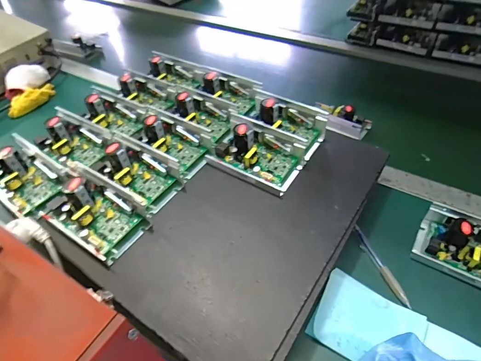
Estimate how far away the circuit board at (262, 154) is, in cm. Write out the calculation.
Endpoints: (224, 138), (298, 173)
Physical size ≈ 12.1 cm
Size in pixels = √((298 - 224)² + (173 - 138)²) = 82 px
Focal length ≈ 320 px
Depth = focal length × physical size / size in pixels = 320 × 12.1 / 82 = 47.2 cm
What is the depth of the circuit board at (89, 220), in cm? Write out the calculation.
Endpoints: (67, 165), (150, 226)
Physical size ≈ 13.2 cm
Size in pixels = √((150 - 67)² + (226 - 165)²) = 103 px
Depth = focal length × physical size / size in pixels = 320 × 13.2 / 103 = 41.0 cm
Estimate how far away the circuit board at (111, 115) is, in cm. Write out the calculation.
Endpoints: (84, 100), (142, 122)
Physical size ≈ 10.4 cm
Size in pixels = √((142 - 84)² + (122 - 100)²) = 62 px
Depth = focal length × physical size / size in pixels = 320 × 10.4 / 62 = 53.7 cm
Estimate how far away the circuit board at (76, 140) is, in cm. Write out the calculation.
Endpoints: (44, 126), (105, 156)
Physical size ≈ 10.5 cm
Size in pixels = √((105 - 44)² + (156 - 126)²) = 68 px
Depth = focal length × physical size / size in pixels = 320 × 10.5 / 68 = 49.4 cm
